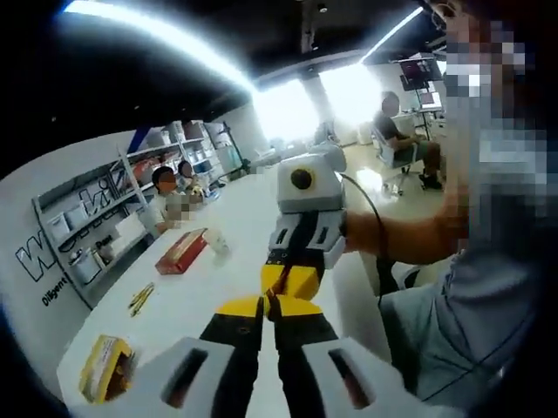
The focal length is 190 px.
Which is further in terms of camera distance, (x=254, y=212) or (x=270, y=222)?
(x=254, y=212)

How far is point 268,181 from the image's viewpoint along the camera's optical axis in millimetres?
1269

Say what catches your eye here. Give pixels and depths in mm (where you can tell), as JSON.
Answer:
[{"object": "red box", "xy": [180, 251], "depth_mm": 614}, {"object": "white table", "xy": [218, 287], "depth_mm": 421}, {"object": "yellow box", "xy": [103, 366]}, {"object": "white cup", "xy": [214, 241], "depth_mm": 557}]

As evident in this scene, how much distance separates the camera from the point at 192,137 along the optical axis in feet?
12.901

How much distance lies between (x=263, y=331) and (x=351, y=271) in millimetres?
193

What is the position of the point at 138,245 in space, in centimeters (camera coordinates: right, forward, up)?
(-207.1, 219.1, -50.7)

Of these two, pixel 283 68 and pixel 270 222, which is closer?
pixel 270 222

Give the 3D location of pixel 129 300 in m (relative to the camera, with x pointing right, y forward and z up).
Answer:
(-0.578, 0.494, -0.351)

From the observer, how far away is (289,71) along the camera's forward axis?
3.964 m

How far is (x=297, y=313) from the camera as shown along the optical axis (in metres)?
0.085

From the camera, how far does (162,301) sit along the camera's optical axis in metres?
0.433

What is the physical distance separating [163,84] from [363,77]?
4916mm

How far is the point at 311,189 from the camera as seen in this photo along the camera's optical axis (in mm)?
202

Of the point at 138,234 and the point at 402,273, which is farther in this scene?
the point at 138,234

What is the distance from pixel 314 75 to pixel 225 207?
4862mm

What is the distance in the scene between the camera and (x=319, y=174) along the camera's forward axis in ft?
0.641

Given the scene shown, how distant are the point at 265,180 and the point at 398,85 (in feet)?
17.916

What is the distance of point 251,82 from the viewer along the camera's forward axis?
3.837 m
